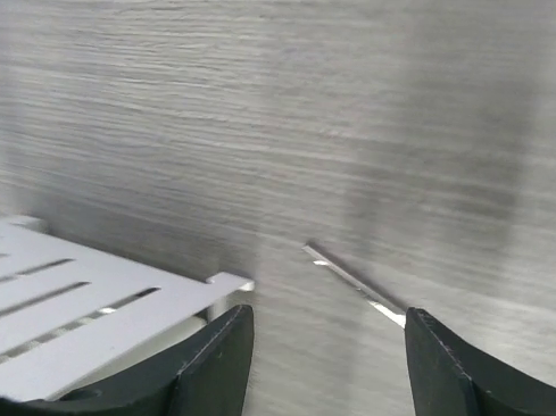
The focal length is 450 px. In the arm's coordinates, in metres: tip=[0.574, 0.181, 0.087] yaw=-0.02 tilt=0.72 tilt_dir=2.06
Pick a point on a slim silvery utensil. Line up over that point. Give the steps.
Slim silvery utensil: pixel (356, 286)
Going straight down, the gripper lands at: (383, 267)
Offset right in the picture ~ -0.013 m
Offset up in the picture ~ -0.011 m
Picture right, in the arm's axes = (cos(yaw), sin(yaw)) = (cos(-0.02), sin(-0.02)) = (1.000, -0.020)
Picture up, in the arm's axes = (-sin(yaw), cos(yaw)) = (0.020, 1.000)
Move = offset right * picture right + offset up * picture up = -0.013 * (1.000, -0.020) + (-0.011) * (0.020, 1.000) = (-0.013, -0.011) m
New position = tip + move = (0.574, 0.181) + (-0.013, -0.011) = (0.561, 0.170) m
Length of the move = sqrt((-0.013)**2 + (-0.011)**2) = 0.017 m
Lined up before moving (within 0.02 m)? 0.017 < 0.02, so yes
